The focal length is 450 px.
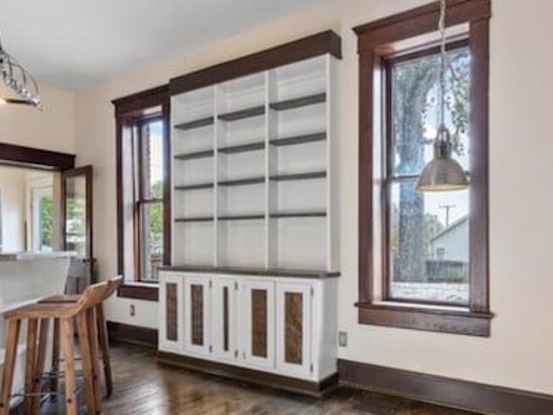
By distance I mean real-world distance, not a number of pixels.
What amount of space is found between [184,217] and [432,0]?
9.87 ft

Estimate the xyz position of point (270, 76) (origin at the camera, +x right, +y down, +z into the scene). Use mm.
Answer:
(-36, -1130, 4008)

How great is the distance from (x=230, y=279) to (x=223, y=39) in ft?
7.77

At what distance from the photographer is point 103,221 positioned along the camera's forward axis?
18.9 ft

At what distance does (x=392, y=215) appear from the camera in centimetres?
351

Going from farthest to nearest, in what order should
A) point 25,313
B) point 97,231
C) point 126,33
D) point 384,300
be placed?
1. point 97,231
2. point 126,33
3. point 384,300
4. point 25,313

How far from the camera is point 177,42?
4713 millimetres

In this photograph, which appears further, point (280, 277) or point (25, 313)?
point (280, 277)

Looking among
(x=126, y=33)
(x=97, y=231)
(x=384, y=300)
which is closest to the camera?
(x=384, y=300)

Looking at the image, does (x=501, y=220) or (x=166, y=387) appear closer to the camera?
(x=501, y=220)

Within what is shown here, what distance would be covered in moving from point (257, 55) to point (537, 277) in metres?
2.88

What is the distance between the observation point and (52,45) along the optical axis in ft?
15.8

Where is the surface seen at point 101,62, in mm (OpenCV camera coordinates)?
(-1914, -1584, 5287)

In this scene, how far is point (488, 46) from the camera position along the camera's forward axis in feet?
9.72

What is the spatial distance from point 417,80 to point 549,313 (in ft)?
6.38

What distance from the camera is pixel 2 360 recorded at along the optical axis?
2835 millimetres

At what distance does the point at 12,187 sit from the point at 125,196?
13.3ft

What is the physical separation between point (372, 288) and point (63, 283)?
2412 millimetres

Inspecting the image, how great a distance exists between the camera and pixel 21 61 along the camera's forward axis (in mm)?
5290

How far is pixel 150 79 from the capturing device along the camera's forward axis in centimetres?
531

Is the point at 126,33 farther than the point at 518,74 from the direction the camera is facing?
Yes

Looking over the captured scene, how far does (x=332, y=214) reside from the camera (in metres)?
3.62

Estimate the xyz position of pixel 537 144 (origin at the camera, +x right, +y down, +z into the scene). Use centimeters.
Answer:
(165, -40, 273)
